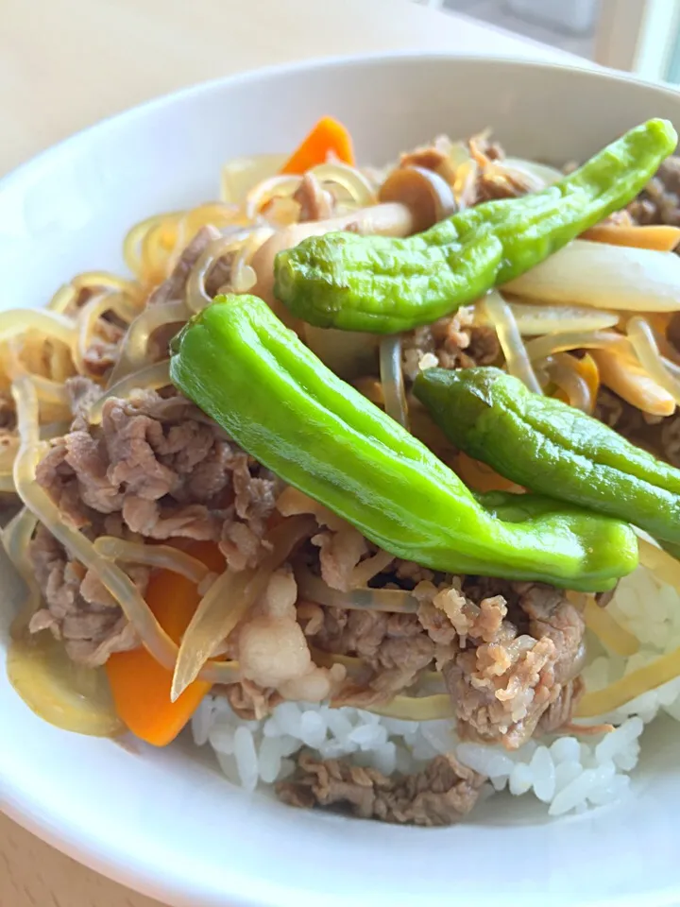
The carrot slice located at (147, 674) width? Tell me briefly. Answer: The carrot slice located at (147, 674): about 1.7 centimetres.
How wide is the sliced mushroom located at (419, 195), for grasping purposes? Tell me briefly. Answer: Just about 1.4 centimetres.
How much distance separates the camera from the sliced onion located at (232, 602)? Tell me briefly. Answer: Around 20.4 centimetres.
For a 6 centimetres opening, is the sliced beef located at (143, 504) narrow enough? Answer: Yes
Which is the closer of the two, the carrot slice located at (147, 674) or the green shishito pepper located at (378, 458)? Answer in a sentence. Answer: The green shishito pepper is the nearer one.
For the log: distance between the sliced onion located at (232, 602) and the sliced beef located at (143, 504)? Answer in a sentence. Answer: That's roughly 2.1 centimetres.
